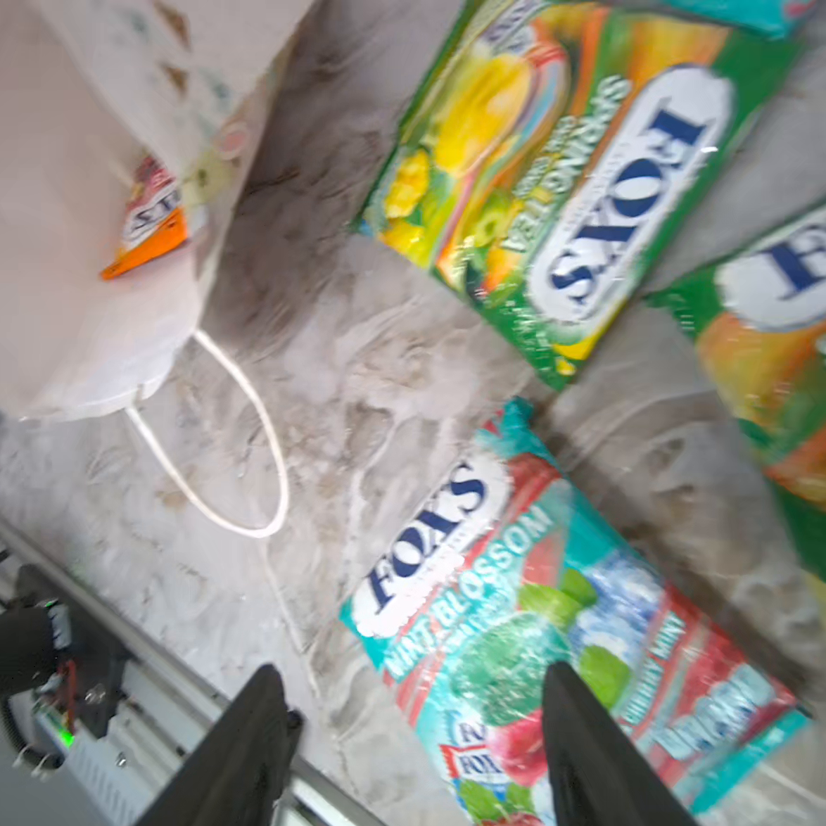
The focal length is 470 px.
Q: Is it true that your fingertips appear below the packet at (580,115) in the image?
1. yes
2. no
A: 1. yes
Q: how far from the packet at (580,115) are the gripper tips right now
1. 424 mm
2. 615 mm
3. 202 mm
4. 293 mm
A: 3. 202 mm
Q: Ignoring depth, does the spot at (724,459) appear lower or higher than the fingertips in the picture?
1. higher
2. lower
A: 1. higher
